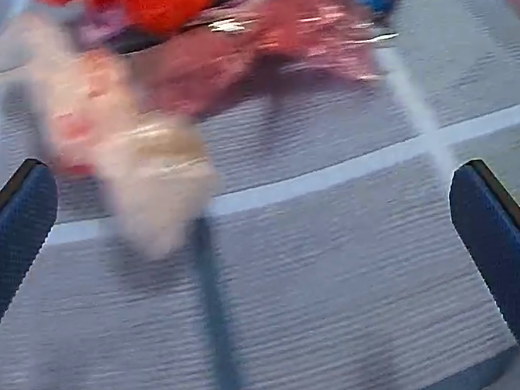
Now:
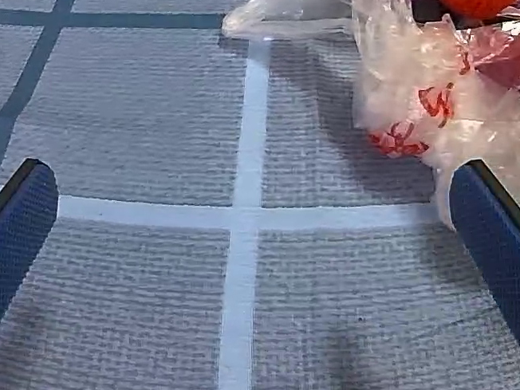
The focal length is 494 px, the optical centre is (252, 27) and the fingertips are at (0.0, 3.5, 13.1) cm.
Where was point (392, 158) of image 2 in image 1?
[75, 180]
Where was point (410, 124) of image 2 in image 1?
[61, 149]
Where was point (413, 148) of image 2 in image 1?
[79, 169]
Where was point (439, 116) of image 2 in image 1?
[81, 138]
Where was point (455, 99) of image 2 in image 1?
[93, 121]
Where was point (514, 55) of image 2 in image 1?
[199, 62]
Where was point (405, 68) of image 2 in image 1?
[58, 100]
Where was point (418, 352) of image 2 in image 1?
[100, 353]
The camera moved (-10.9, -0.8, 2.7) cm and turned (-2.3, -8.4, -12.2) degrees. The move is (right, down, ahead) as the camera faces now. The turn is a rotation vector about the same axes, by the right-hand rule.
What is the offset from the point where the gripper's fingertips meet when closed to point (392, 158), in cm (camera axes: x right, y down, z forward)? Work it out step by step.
Same point in image 1: (75, 180)
Lens distortion: too large to triangulate
Depth by eye ≈ 18.9 cm
Right of the camera ≈ 5.7 cm
Down from the camera ≈ 5.3 cm
Offset = (right, down, depth) - fingertips = (5.7, 5.3, 18.9) - (0.0, 3.5, 13.1) = (5.7, 1.8, 5.8) cm
Is that point where the fingertips would close? no
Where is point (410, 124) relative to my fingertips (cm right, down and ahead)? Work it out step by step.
Same point in image 1: (61, 149)
Lens distortion: too large to triangulate
Depth by eye ≈ 16.3 cm
Right of the camera ≈ 5.5 cm
Down from the camera ≈ 3.4 cm
Offset = (right, down, depth) - fingertips = (5.5, 3.4, 16.3) - (0.0, 3.5, 13.1) = (5.5, -0.1, 3.2) cm
Is that point where the fingertips would close? no
